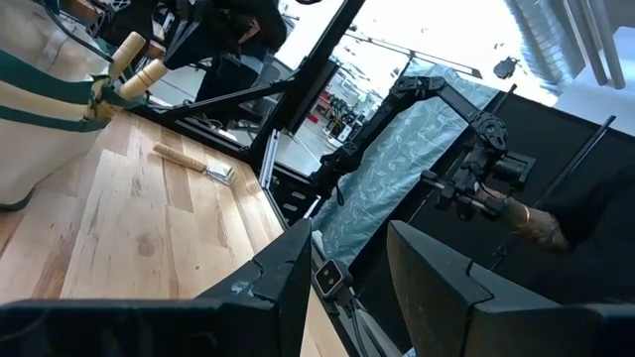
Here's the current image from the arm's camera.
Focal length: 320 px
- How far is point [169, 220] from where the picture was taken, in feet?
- 1.4 ft
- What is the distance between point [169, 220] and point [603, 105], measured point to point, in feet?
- 12.4 ft
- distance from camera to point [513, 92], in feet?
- 6.2 ft
